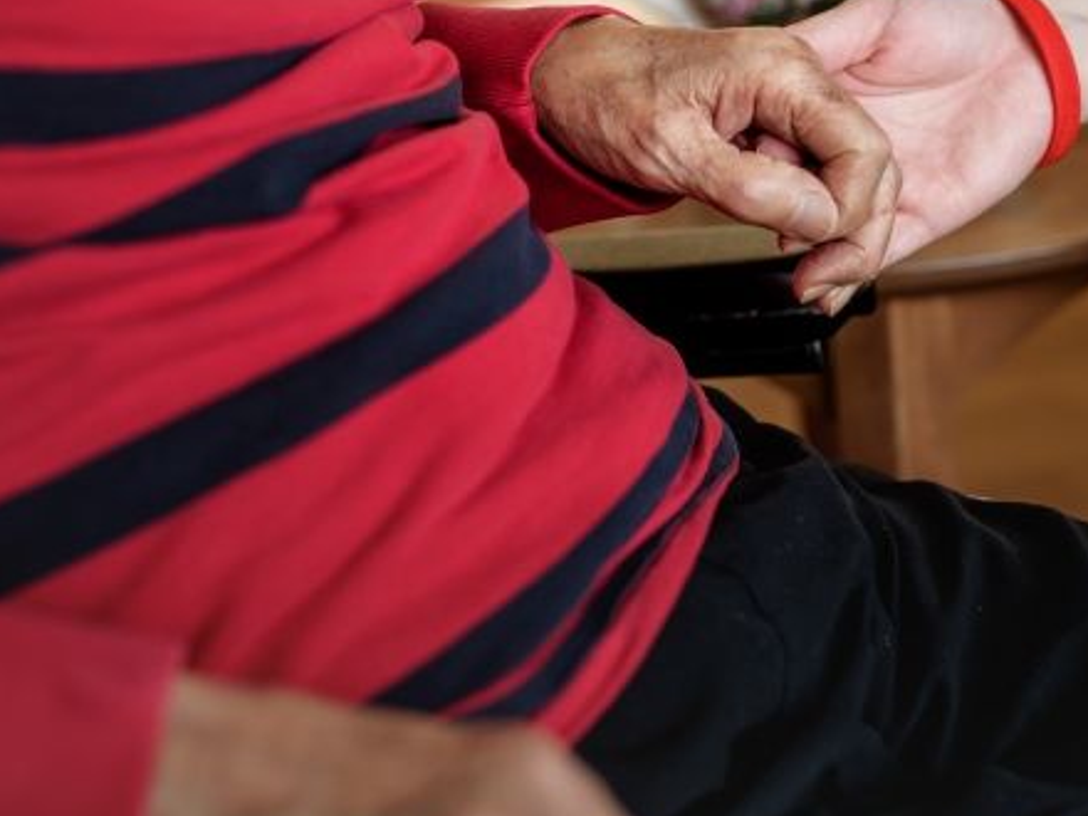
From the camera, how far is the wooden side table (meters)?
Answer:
About 1.64 metres
